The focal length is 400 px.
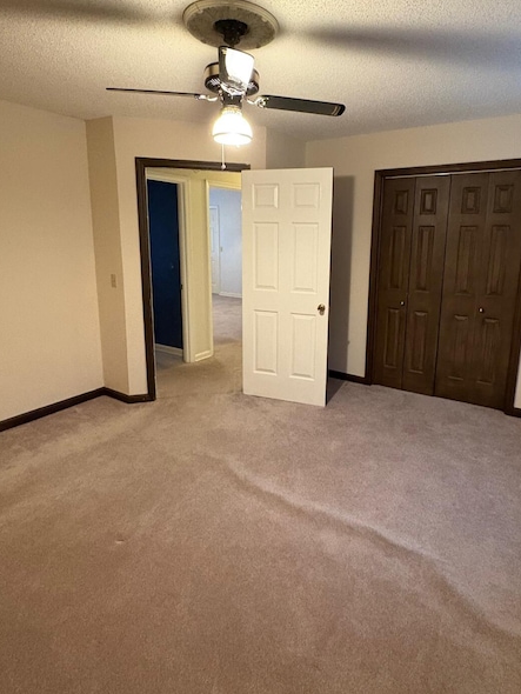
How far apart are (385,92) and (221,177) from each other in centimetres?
276

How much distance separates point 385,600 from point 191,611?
780 millimetres

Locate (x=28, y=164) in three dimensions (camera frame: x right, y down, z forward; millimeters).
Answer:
(-1680, -1372, 3028)

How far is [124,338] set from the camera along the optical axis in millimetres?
3579

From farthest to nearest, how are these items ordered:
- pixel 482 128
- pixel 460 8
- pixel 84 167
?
1. pixel 84 167
2. pixel 482 128
3. pixel 460 8

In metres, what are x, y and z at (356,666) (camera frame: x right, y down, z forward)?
(0.35, 1.09, 1.49)

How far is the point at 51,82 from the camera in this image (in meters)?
2.43

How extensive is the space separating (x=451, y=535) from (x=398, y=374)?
75.1 inches

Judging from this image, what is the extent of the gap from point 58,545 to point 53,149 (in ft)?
8.93

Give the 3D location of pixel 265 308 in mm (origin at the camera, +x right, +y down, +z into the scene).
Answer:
(66, -362, 3524)

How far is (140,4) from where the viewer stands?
152cm

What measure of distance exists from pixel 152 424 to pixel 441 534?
2174 millimetres

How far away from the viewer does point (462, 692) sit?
4.53 ft

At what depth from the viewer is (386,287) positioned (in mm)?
3624

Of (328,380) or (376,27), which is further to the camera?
(328,380)

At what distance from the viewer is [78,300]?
11.7 ft

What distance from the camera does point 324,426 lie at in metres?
3.15

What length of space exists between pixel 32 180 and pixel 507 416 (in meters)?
4.14

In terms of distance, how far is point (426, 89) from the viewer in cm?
224

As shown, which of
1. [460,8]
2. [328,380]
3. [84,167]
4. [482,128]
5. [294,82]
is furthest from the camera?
[328,380]

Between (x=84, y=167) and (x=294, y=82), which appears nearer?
(x=294, y=82)

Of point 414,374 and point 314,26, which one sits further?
point 414,374

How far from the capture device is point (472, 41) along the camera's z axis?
162 cm
